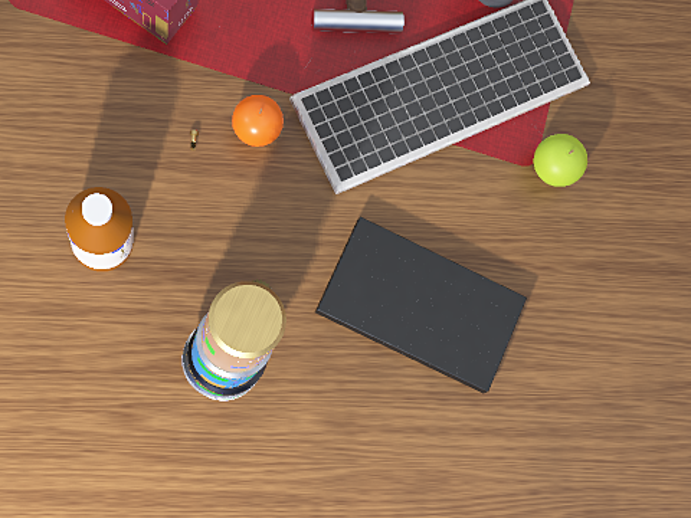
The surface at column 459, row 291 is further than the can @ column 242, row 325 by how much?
0.37 m
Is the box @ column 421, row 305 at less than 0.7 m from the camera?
No
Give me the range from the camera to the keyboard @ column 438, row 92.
1.34 m
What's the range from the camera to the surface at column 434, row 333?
1.27 m
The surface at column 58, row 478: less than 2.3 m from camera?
Yes
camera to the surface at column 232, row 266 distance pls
1.26 m
